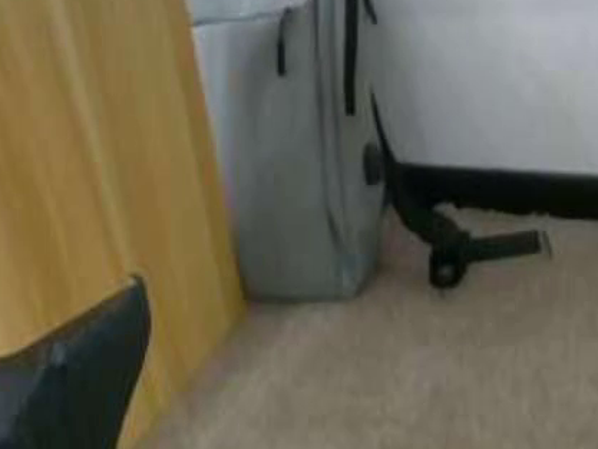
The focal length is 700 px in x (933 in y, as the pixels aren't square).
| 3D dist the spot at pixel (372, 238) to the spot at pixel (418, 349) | 16 centimetres |
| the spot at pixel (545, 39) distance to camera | 90 centimetres |
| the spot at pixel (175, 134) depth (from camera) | 83 centimetres |
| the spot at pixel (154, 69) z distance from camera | 80 centimetres |
